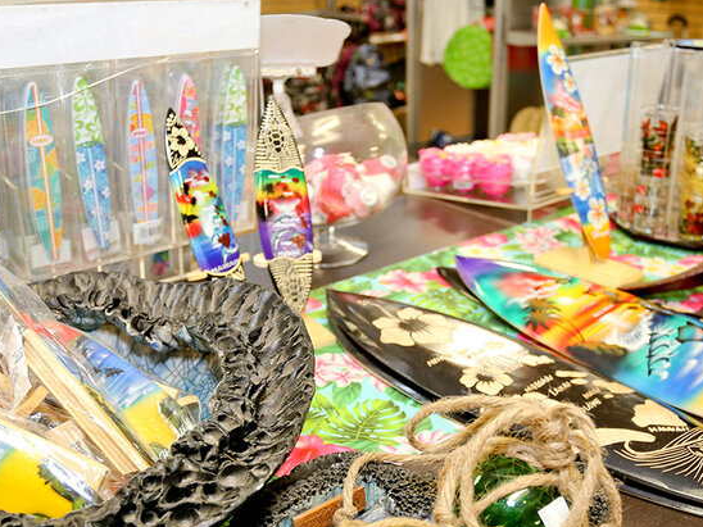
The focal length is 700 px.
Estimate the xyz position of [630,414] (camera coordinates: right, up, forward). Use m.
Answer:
(0.31, -0.17, 0.79)

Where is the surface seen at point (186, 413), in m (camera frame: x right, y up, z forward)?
(-0.15, -0.14, 0.64)

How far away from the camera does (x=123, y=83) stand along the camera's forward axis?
98 centimetres

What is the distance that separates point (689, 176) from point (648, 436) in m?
0.75

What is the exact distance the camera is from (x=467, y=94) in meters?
5.12

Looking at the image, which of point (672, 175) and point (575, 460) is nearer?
point (575, 460)

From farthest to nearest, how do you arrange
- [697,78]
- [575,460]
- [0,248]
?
1. [697,78]
2. [0,248]
3. [575,460]

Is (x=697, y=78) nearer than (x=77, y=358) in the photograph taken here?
No

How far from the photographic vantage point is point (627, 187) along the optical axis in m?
1.46

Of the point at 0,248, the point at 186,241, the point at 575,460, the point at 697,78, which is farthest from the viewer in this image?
the point at 697,78

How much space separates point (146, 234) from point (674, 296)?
2.81 ft

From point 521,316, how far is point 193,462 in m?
0.63

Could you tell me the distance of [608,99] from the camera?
159cm

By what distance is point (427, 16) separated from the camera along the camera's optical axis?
4465mm

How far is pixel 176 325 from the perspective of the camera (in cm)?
73

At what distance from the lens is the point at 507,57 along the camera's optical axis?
130 inches

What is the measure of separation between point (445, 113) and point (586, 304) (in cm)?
421

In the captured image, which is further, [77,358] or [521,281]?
[521,281]

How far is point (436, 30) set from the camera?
4.46 m

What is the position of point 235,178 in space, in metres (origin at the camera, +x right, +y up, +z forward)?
(-0.19, 0.14, 1.13)

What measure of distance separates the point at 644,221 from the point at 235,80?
0.87 metres

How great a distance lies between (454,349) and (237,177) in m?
0.46

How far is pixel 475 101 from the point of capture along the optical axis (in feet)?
14.6
